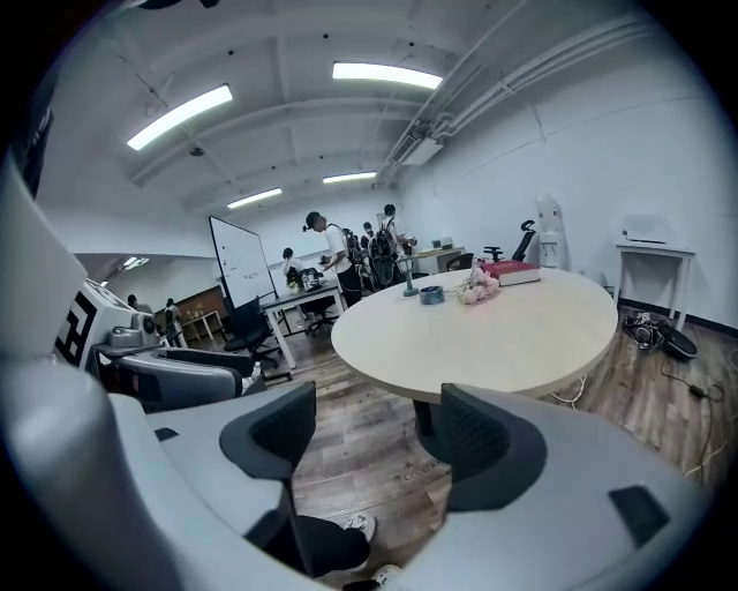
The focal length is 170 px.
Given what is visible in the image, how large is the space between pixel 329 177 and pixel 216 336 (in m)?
5.616

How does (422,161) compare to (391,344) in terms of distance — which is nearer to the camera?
(391,344)

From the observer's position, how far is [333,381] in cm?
152.0

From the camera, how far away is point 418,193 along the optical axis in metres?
4.363

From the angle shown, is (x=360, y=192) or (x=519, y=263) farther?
(x=360, y=192)

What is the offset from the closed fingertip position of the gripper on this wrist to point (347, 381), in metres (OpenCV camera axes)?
(-0.216, 0.676, 1.369)

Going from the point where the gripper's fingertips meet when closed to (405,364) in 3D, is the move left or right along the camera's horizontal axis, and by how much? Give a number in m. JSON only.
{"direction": "right", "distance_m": 0.071}

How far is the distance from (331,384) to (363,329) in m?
1.199

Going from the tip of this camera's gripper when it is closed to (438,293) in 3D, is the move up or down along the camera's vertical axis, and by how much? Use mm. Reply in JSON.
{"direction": "up", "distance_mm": 75}

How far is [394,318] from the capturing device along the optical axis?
1.889 ft

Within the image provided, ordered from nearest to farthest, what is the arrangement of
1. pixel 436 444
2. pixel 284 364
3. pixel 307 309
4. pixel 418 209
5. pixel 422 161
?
pixel 436 444, pixel 284 364, pixel 307 309, pixel 422 161, pixel 418 209

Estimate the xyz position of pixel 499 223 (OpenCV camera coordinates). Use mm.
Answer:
(2193, -1324, 2482)

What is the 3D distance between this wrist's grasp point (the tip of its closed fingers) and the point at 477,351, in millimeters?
284

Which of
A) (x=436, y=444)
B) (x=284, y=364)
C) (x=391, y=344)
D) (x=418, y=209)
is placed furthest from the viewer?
(x=418, y=209)

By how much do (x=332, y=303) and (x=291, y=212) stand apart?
351.5cm

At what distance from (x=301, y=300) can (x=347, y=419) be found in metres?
1.162

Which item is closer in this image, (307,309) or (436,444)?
(436,444)

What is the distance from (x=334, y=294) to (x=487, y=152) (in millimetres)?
3416

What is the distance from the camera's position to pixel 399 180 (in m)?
4.947

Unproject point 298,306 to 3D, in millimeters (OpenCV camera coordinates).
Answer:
(-1220, 104, 2730)

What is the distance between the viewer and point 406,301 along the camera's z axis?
2.342 ft

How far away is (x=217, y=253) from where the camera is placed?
126.9 cm

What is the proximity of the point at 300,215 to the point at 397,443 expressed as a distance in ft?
17.884

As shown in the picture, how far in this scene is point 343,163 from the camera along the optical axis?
3657mm

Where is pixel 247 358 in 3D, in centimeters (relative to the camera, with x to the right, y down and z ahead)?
(-14.5, 6.8, 17.2)

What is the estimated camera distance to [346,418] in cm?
107.4

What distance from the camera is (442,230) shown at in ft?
13.056
